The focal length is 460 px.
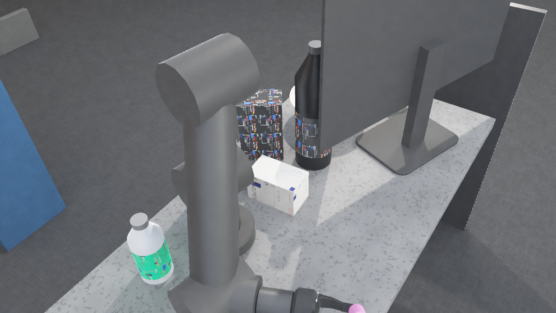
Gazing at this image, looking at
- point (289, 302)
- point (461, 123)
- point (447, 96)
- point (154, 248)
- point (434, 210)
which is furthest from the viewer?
point (447, 96)

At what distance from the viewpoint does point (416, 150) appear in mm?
1131

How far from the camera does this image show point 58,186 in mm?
2015

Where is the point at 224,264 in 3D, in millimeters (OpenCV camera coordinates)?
(-82, 164, 706)

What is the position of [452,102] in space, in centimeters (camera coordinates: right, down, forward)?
(55.4, -17.1, 147.6)

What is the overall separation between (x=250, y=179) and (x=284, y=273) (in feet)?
0.658

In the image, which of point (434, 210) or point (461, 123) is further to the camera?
point (461, 123)

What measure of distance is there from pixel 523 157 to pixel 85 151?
1993mm

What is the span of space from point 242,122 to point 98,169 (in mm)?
1263

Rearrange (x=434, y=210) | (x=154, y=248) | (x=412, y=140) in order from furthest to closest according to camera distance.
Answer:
(x=412, y=140)
(x=434, y=210)
(x=154, y=248)

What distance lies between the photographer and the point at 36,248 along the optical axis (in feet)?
5.823

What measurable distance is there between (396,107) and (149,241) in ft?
1.979

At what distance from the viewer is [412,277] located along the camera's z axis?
63.90 inches

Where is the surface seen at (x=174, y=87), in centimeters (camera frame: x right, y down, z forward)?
(-14.5, -9.6, 64.7)

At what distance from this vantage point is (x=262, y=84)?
254.2 cm

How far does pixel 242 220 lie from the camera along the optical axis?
3.132ft

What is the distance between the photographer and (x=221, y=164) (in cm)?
67.5

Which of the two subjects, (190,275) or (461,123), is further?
(461,123)

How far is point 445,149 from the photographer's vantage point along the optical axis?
1133mm

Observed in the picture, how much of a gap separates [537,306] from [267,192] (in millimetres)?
1106

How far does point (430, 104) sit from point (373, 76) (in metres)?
0.227

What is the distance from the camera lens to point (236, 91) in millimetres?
661

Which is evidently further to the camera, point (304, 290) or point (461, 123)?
point (461, 123)
